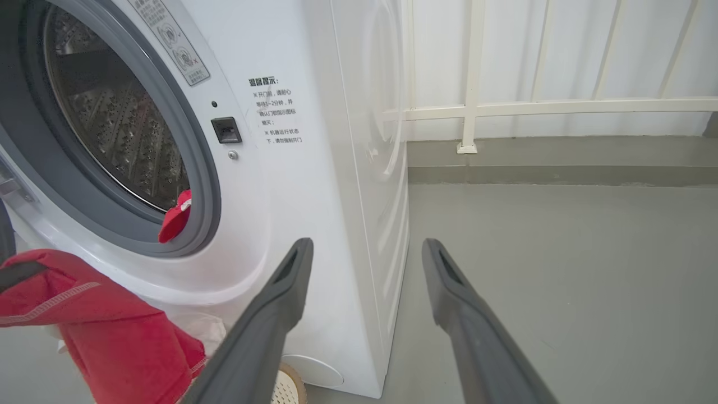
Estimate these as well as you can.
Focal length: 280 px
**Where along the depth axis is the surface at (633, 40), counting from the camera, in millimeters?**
About 752 millimetres from the camera.

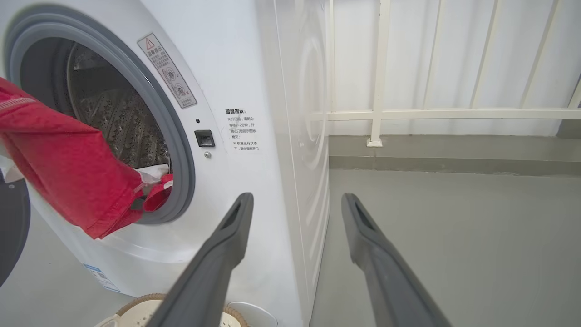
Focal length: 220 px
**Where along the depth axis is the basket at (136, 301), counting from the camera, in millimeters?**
About 431 millimetres from the camera.

